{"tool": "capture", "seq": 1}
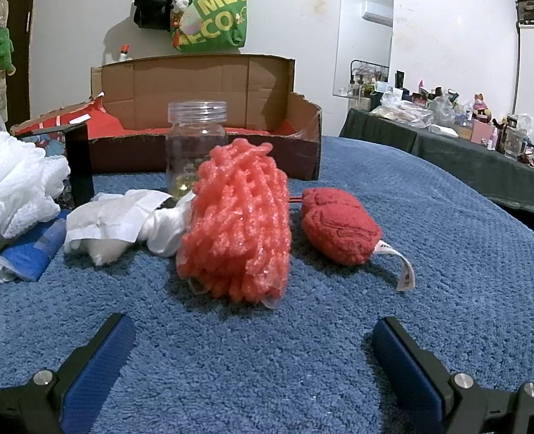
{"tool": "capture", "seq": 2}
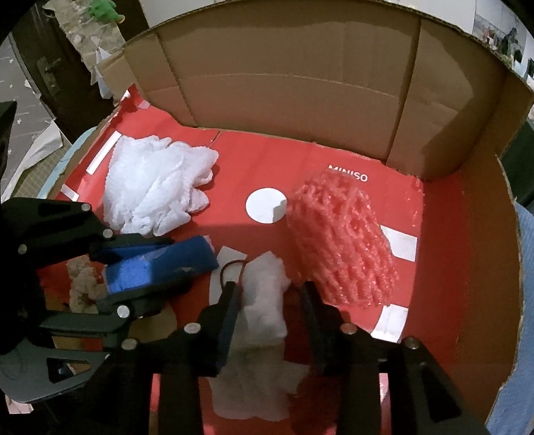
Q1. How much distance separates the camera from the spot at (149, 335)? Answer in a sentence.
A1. I'd say 11.7 centimetres.

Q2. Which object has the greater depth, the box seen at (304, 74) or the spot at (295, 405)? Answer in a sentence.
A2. The box seen at (304, 74) is the farther one.

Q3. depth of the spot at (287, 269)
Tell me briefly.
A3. Looks like 13.9 centimetres.

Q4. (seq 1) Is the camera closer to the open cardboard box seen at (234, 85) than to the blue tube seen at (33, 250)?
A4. nope

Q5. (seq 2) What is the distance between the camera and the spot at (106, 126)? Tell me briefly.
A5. About 18.1 centimetres.

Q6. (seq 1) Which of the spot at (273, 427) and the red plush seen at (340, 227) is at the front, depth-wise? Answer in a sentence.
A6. That's the spot at (273, 427).

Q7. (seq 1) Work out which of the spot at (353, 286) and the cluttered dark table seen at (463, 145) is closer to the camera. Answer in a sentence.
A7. That's the spot at (353, 286).

